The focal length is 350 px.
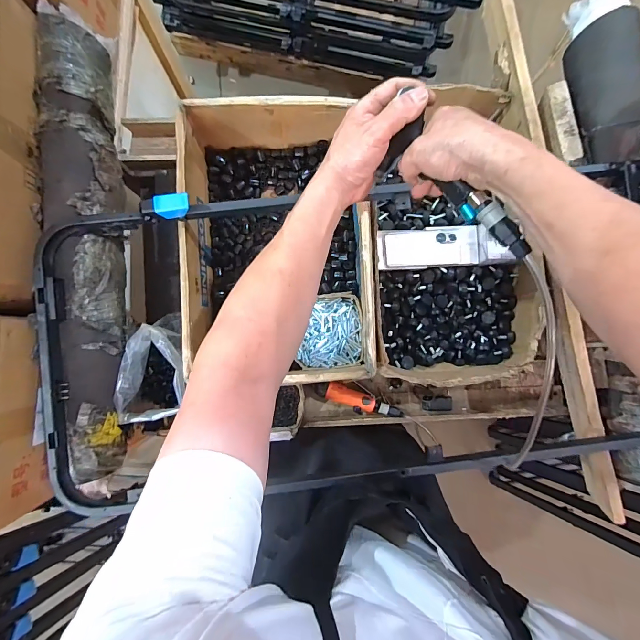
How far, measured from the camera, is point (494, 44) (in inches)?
28.82

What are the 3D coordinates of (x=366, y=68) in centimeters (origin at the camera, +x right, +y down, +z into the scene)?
(18.5, -99.6, 137.8)

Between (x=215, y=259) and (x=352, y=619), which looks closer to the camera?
(x=352, y=619)

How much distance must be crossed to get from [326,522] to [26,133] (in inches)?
32.80

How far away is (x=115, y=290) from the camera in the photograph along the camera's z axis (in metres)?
0.654

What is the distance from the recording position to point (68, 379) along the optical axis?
0.595m

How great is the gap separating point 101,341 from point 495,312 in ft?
2.600

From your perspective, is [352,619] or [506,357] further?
[506,357]

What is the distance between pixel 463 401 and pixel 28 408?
89.4 cm

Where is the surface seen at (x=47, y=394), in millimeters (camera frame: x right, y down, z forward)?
(-447, 122, 570)

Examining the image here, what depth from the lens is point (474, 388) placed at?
86.5cm

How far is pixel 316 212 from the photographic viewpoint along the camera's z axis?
38.4 cm

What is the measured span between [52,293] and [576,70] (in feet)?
3.553

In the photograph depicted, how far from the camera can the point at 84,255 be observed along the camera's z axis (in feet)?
1.972

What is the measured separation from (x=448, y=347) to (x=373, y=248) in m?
0.289

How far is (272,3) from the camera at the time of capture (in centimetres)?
122.0

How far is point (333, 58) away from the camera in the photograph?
1.366 metres

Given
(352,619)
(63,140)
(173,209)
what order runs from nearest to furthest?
1. (352,619)
2. (173,209)
3. (63,140)

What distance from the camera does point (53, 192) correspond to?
626 mm

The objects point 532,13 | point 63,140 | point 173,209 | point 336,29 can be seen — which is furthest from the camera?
point 532,13

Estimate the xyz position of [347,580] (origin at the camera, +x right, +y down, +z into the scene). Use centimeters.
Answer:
(2.6, 23.7, 31.6)

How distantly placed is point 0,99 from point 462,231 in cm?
84.1

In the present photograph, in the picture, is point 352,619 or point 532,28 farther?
point 532,28
